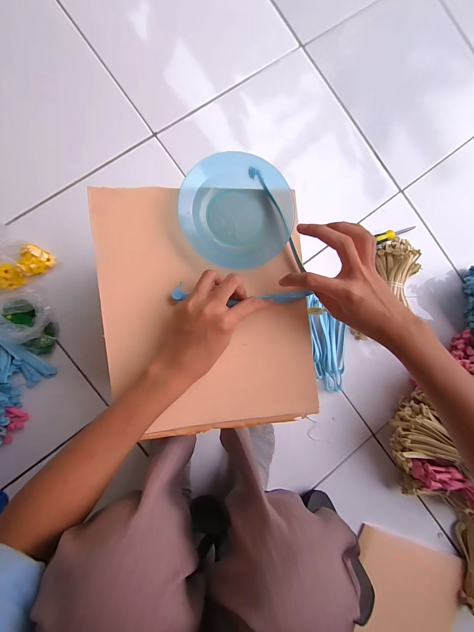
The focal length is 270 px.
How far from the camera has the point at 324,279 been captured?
0.884 feet

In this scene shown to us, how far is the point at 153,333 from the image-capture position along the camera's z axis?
316 millimetres

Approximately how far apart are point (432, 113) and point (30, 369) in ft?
6.705

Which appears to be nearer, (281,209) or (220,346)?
(220,346)

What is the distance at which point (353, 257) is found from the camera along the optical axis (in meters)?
0.259

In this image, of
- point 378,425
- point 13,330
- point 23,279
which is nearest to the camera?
point 13,330

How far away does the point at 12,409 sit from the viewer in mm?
486

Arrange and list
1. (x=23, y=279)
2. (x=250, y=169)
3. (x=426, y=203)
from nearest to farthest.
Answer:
(x=250, y=169)
(x=23, y=279)
(x=426, y=203)

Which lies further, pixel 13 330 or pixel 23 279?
pixel 23 279

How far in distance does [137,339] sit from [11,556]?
19.9 cm

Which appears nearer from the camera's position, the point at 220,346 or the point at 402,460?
the point at 220,346

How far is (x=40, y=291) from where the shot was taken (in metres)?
0.466

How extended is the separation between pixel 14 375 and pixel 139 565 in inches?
17.60

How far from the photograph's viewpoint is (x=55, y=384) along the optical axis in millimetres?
567

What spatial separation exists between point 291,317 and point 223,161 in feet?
0.655

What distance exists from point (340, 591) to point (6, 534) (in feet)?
0.900

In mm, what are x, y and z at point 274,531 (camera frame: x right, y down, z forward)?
(32, 180, 226)

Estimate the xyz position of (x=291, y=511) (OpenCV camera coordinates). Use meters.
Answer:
(0.049, 0.178, 0.247)

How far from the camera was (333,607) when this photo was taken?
19.4 cm

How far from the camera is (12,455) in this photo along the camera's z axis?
54.7cm

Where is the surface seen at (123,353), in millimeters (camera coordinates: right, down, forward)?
(-129, 42, 308)

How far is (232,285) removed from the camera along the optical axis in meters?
0.279

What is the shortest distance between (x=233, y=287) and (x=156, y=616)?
0.833ft
